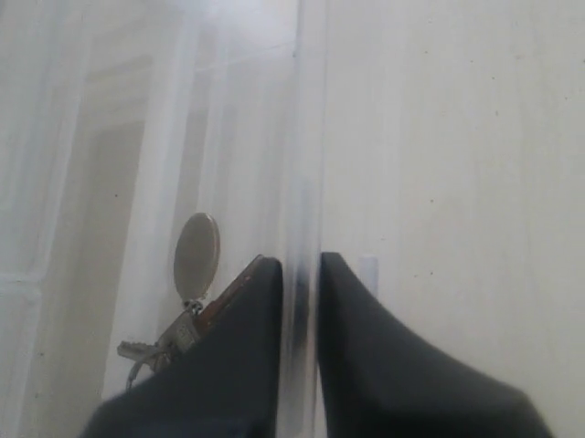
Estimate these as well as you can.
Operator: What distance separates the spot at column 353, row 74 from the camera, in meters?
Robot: 0.28 meters
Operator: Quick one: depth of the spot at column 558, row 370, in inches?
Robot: 7 inches
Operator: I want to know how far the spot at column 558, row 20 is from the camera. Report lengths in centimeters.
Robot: 22 centimeters
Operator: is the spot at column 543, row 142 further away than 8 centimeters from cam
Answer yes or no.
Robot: Yes
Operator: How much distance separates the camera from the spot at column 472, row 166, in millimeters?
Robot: 227 millimeters
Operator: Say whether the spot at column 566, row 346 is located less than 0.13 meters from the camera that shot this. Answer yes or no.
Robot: No
